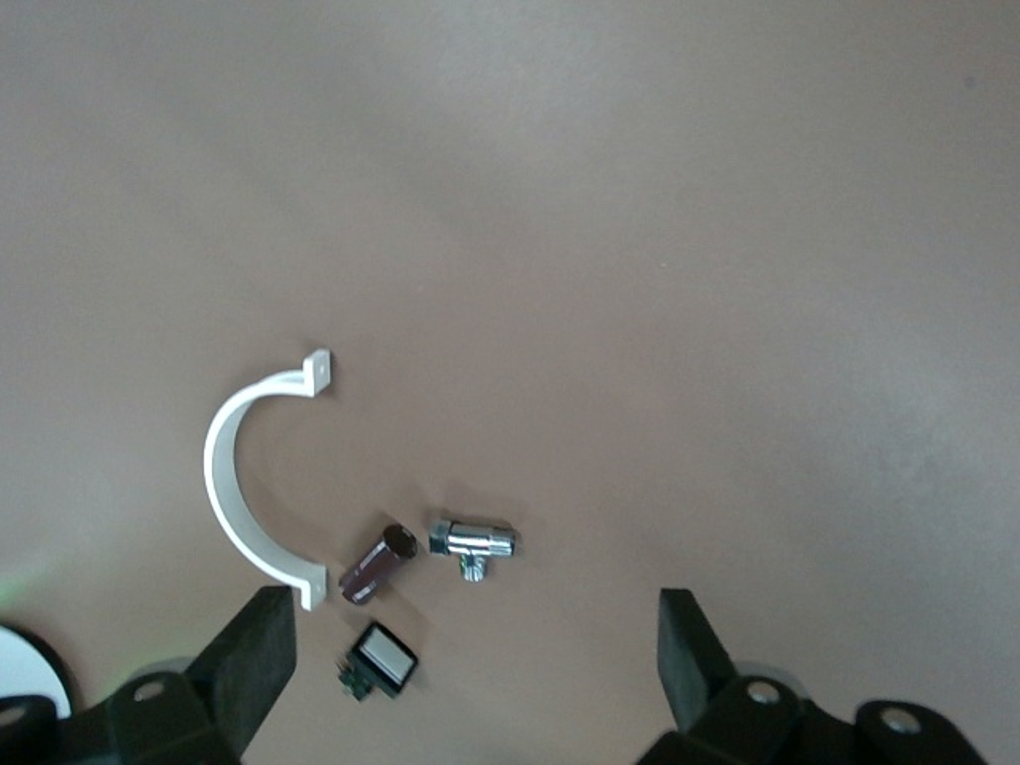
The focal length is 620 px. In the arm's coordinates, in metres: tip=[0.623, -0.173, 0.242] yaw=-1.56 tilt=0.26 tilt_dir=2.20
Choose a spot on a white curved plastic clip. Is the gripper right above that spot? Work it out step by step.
White curved plastic clip: pixel (306, 574)
Going straight down, the gripper lands at: (579, 395)
Gap right in the image ≈ -0.207 m
Gap up in the image ≈ -0.146 m
Image right, in the arm's axes = (cos(yaw), sin(yaw)) = (cos(-1.56), sin(-1.56)) = (0.011, -1.000)
Image up, in the arm's axes = (-sin(yaw), cos(yaw)) = (1.000, 0.011)
Move = gap right × image right + gap up × image up = -0.207 × (0.011, -1.000) + (-0.146) × (1.000, 0.011) = (-0.148, 0.205) m
Goal = tip + move = (0.623, -0.173) + (-0.148, 0.205) = (0.475, 0.032) m
Length of the move = √((-0.148)² + 0.205²) = 0.253 m
Lined up (within 0.02 m)? 0.253 ≥ 0.02, so no
